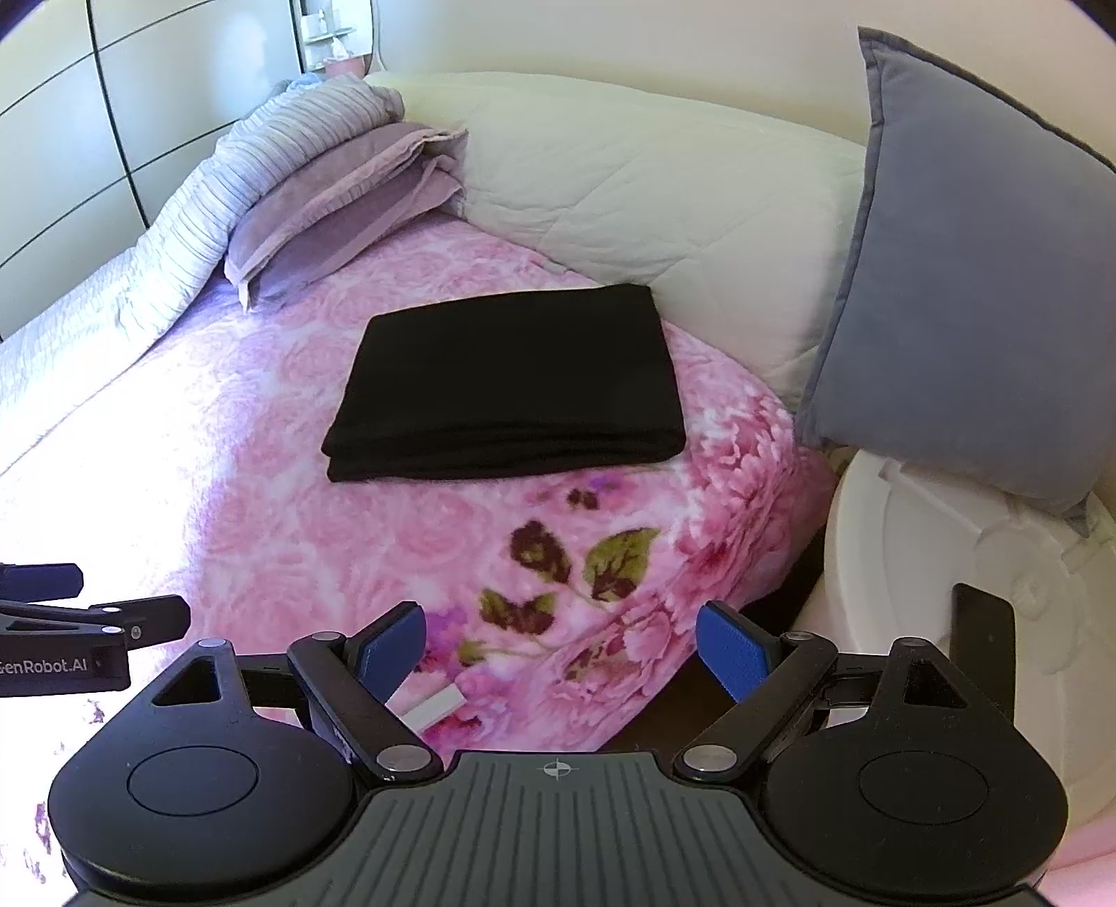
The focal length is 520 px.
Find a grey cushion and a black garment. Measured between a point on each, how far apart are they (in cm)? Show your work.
Grey cushion: at (963, 301), depth ≈ 34.4 cm
Black garment: at (517, 384), depth ≈ 52.4 cm
Offset across the image ≈ 42.2 cm
Depth offset = 52.4 - 34.4 = 18.0 cm
Total distance = √(offset across the image² + depth offset²) = √(42.2² + 18.0²) = 45.9 cm
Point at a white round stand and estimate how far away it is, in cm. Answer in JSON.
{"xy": [928, 573], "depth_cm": 38.8}
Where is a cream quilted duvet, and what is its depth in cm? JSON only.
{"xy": [628, 182], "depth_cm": 60.4}
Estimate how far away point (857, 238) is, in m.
0.41
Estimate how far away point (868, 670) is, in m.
0.07
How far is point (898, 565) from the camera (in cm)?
39.7
